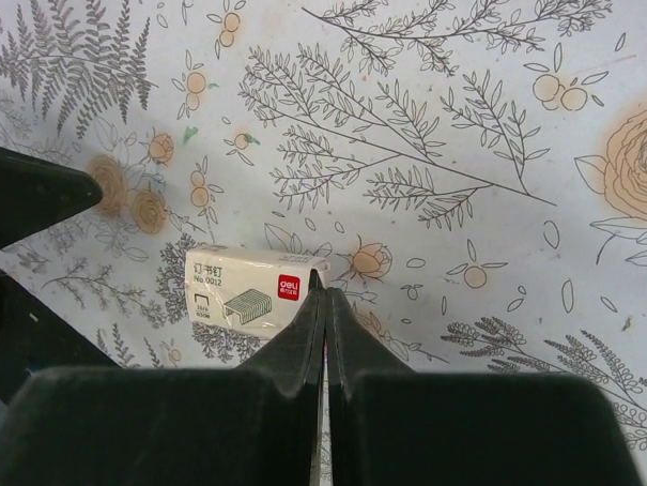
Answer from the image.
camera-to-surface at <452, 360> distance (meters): 0.183
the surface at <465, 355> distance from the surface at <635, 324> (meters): 0.063
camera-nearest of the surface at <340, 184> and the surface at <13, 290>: surface at <340, 184>
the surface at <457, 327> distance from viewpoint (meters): 0.180
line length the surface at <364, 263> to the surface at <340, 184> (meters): 0.038
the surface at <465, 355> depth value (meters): 0.180
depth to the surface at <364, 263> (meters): 0.195
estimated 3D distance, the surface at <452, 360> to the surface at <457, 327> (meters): 0.016
